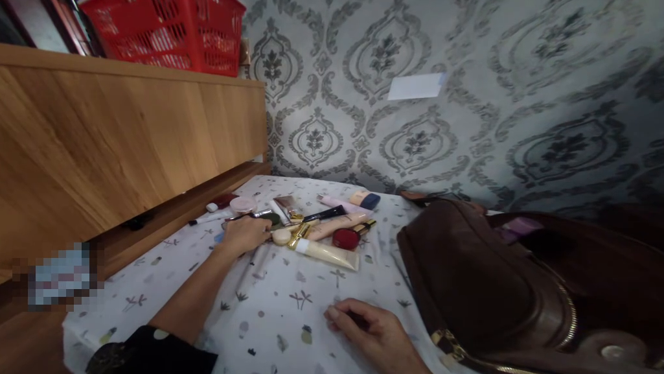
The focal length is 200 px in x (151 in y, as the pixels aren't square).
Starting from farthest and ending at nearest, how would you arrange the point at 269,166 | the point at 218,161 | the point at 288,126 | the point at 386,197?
1. the point at 269,166
2. the point at 288,126
3. the point at 386,197
4. the point at 218,161

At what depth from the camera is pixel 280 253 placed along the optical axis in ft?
1.32

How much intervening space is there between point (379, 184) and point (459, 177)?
258 millimetres

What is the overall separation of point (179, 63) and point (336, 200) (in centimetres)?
61.8

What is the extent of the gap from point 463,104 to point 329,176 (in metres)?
0.49

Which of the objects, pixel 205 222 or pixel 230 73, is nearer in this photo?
pixel 205 222

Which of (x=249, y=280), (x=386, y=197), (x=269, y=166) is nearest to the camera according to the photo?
(x=249, y=280)

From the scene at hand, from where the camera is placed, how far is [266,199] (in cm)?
59.9

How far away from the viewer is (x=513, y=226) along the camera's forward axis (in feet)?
1.48

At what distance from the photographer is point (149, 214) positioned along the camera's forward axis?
398 mm

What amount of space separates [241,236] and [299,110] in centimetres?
68.6

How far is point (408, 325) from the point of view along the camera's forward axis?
318mm

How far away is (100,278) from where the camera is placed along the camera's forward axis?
0.23 metres

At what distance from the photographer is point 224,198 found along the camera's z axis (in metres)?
0.56

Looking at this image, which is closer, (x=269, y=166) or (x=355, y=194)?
(x=355, y=194)

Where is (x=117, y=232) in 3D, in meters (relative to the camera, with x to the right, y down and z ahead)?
(-0.458, 0.130, 0.324)

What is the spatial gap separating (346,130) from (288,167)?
300 millimetres

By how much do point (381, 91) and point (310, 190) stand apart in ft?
1.55

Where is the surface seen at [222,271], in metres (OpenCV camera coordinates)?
(-0.161, 0.170, 0.266)

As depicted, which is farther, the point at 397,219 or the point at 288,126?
the point at 288,126

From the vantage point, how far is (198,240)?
401 millimetres

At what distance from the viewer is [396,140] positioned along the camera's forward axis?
0.85 m

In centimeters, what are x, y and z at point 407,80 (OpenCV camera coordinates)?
(20.5, -41.7, 74.2)
